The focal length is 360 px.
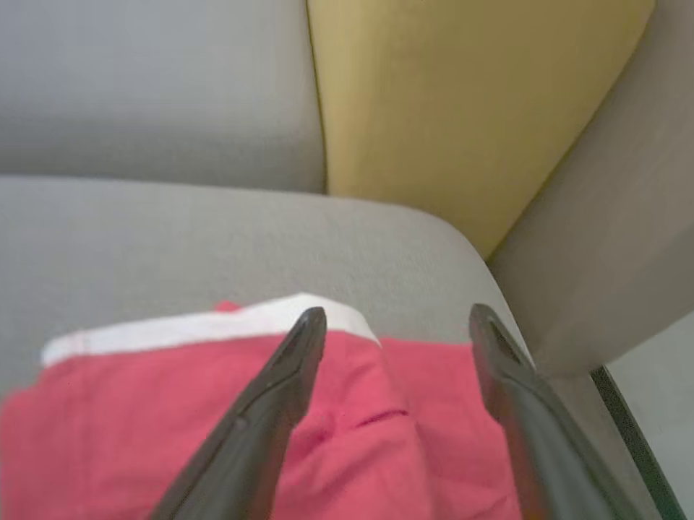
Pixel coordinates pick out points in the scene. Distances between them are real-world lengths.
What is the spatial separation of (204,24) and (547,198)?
0.631m

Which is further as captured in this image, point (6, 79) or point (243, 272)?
point (6, 79)

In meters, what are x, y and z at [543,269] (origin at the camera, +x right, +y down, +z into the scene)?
(0.319, 0.013, 0.545)

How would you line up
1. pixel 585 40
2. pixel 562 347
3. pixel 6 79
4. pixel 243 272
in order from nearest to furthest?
pixel 243 272 < pixel 585 40 < pixel 6 79 < pixel 562 347

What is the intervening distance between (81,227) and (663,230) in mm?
573

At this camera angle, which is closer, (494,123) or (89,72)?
(494,123)

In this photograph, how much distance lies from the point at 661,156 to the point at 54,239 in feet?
1.960

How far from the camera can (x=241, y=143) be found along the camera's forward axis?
1.622 feet

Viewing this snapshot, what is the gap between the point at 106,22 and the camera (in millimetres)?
569

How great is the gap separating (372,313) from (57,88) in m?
0.476

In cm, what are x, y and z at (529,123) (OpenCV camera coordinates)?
(21.5, -16.2, 40.8)

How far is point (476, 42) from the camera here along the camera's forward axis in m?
0.347

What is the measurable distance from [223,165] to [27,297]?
29.1 cm

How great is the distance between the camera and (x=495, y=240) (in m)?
0.559

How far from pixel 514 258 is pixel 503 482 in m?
0.500

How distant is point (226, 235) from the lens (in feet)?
1.071

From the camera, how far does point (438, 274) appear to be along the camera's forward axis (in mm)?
354

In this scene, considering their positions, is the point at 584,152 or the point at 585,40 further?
the point at 584,152

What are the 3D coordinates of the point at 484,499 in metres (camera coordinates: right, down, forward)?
(0.075, 0.131, 0.176)

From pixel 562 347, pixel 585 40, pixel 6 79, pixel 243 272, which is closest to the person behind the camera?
pixel 243 272

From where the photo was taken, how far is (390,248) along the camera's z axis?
36.4 centimetres

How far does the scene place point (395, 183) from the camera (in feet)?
1.548

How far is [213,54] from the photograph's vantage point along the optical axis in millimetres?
583
